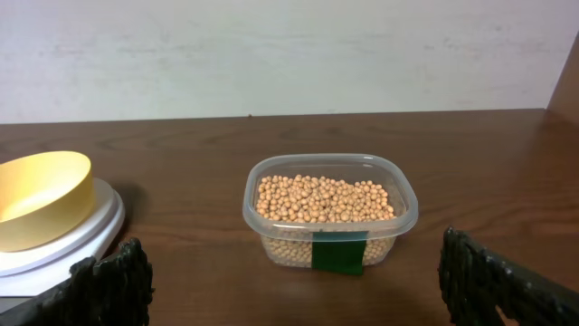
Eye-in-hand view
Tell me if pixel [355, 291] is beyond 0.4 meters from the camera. No
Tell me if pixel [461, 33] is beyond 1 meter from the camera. No
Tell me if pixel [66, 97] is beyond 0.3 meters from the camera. Yes
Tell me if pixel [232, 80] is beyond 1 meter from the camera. No
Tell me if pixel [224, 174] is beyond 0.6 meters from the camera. No
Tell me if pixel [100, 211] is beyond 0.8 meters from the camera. No
